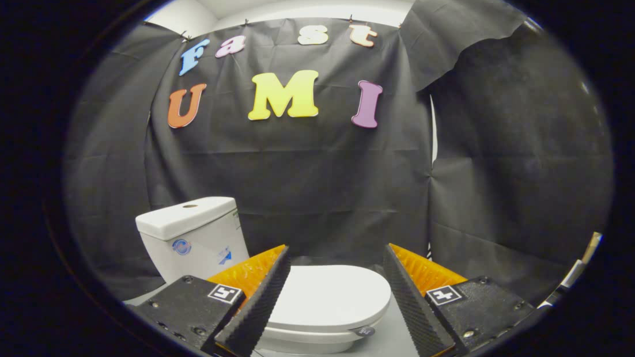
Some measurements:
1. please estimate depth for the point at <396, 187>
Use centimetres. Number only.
102.3
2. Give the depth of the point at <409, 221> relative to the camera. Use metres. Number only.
0.976
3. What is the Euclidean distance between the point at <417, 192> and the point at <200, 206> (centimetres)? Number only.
103.9
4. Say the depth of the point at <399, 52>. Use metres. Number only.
0.889
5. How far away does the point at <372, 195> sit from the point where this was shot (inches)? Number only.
42.1
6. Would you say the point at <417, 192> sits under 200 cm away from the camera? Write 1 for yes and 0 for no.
1
